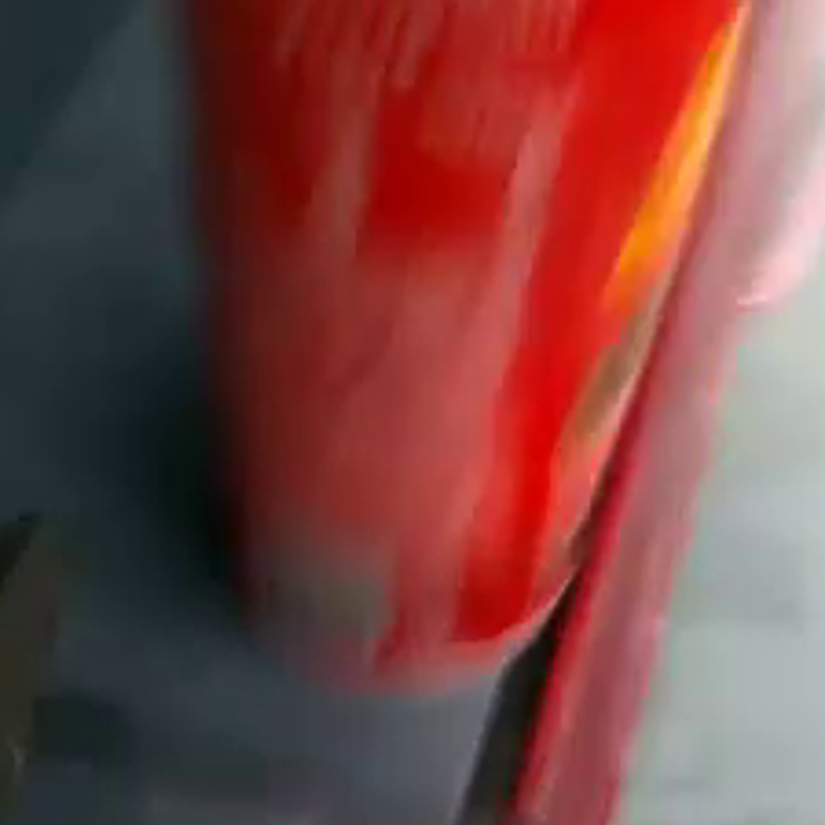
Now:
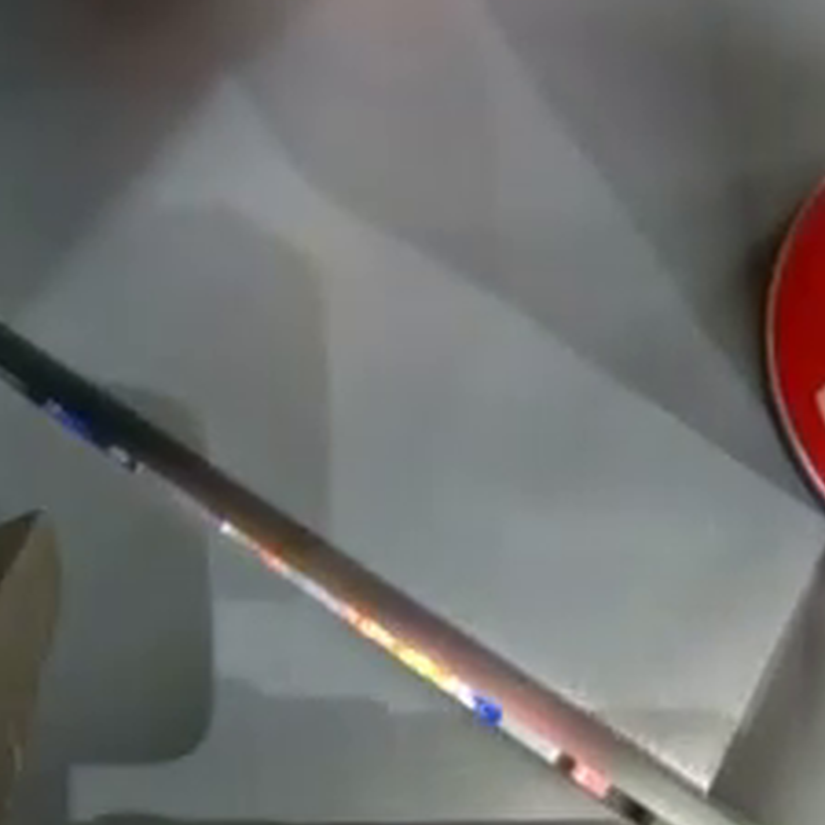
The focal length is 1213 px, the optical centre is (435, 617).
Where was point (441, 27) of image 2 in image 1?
[16, 348]
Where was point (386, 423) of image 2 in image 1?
hidden
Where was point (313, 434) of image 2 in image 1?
out of view
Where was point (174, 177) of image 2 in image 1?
out of view
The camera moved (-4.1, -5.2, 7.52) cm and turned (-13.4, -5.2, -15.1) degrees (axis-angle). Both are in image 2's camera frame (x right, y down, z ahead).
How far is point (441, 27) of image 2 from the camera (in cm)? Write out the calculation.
Same point in image 1: (16, 348)
Lens distortion: small
With the camera's turn undone = (16, 348) rotated by (13.4, 5.2, 15.1) degrees = (230, -54)
Parallax in x = 230 - 441 = -211 px
Pixels from centre = 230 - 435 = -205 px
Depth = (focal length * move right - pixels from centre * move ahead) / parallax = (1213 * (-4.1) - (-205) * 7.52) / (-211) = (-4973.3 - (-1541.6)) / (-211) = -3431.7 / (-211) = 16.3 cm
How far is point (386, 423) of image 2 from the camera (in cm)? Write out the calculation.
Same point in image 1: hidden, so can't triangulate
Depth by eye ~ 15.0 cm
